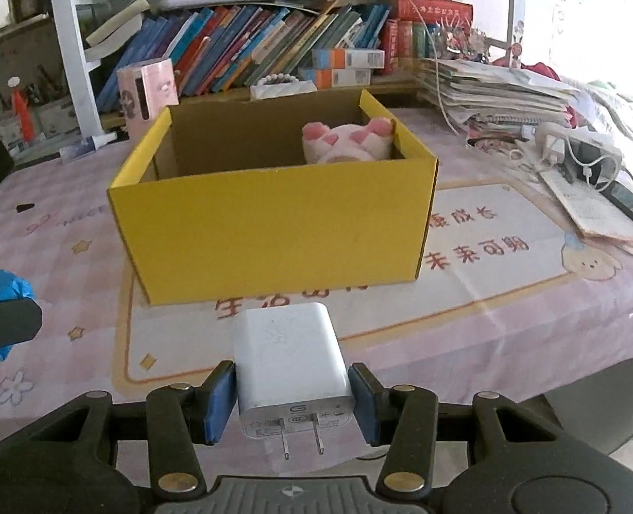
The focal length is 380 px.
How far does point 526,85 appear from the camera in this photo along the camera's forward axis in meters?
0.569

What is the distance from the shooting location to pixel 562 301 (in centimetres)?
32.5

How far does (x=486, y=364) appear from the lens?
1.030 ft

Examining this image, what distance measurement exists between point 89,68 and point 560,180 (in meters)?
0.868

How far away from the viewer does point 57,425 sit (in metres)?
0.065

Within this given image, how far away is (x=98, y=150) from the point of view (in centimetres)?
64.4

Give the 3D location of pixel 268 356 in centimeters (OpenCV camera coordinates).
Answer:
(-1.6, 3.3, 12.6)

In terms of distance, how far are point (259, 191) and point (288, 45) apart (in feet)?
2.054

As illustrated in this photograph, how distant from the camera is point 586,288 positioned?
33.9 centimetres

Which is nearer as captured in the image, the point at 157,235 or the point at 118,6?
the point at 157,235

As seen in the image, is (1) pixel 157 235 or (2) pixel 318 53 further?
(2) pixel 318 53

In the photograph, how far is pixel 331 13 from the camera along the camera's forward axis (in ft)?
2.375

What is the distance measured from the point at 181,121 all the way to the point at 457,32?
70.5 cm

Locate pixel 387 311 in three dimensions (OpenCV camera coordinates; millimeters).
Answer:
(60, 45, 319)

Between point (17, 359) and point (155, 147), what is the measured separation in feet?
0.816

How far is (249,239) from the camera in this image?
0.292 m

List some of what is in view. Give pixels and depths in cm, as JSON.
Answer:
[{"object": "white charger plug", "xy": [289, 370], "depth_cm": 12.1}]

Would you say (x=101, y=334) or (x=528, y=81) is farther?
(x=528, y=81)
